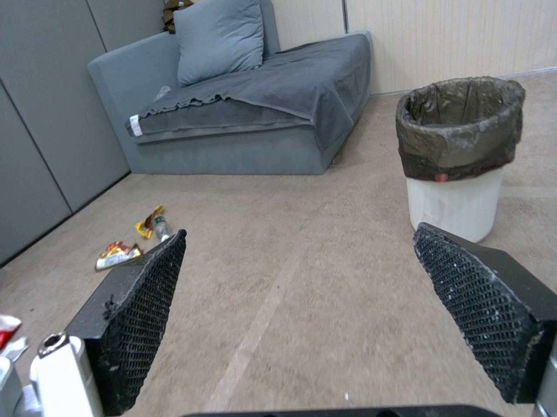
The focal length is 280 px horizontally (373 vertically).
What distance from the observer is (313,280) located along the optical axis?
714 millimetres

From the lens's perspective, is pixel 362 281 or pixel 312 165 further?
pixel 312 165

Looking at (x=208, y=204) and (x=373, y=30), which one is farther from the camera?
(x=373, y=30)

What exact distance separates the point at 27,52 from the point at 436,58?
197.5 cm

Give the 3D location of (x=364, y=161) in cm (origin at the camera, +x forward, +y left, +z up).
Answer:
(111.0, -33.8, 15.2)

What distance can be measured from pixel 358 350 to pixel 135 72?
1704 mm

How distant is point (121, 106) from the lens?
1596 millimetres

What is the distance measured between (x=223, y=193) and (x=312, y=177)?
0.382 metres

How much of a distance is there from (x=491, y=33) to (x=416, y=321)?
1259 mm

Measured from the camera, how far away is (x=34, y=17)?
134.9 cm

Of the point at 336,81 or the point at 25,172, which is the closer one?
the point at 336,81

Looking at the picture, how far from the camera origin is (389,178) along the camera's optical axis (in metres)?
0.965

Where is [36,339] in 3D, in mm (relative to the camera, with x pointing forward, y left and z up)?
(831, 706, -276)

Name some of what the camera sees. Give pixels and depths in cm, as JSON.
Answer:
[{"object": "bin", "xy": [458, 157], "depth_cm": 57.7}, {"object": "small bottle", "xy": [162, 229], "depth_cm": 108.3}]

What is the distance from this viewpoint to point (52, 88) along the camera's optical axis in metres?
1.417

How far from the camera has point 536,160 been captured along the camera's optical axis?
82.8 cm

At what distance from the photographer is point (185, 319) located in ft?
2.379

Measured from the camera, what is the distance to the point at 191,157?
148.1 cm
